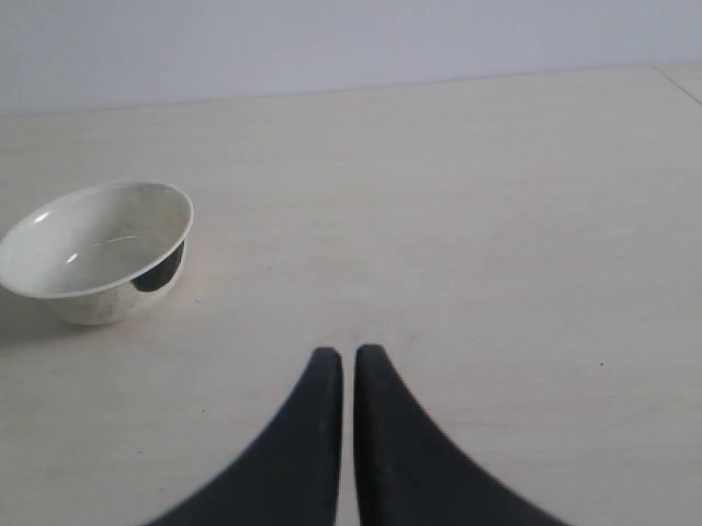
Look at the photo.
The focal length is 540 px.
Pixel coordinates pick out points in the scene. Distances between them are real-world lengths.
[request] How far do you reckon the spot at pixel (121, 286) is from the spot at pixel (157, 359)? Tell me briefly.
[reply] Approximately 5.3 cm.
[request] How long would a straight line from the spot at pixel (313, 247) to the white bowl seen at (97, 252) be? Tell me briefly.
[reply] Best guess: 16.3 cm.
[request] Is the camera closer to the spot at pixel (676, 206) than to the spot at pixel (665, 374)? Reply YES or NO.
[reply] NO
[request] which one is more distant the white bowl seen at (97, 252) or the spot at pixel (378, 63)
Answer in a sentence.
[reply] My answer is the spot at pixel (378, 63).
